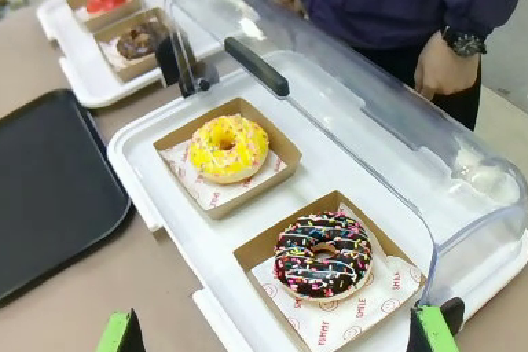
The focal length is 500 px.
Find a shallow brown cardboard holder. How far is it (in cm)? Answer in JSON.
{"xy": [286, 150], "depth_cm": 57.5}
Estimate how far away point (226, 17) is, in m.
0.532
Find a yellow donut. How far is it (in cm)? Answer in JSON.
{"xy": [231, 146], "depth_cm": 59.0}
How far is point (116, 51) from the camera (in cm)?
77.7
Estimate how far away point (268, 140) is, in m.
0.588
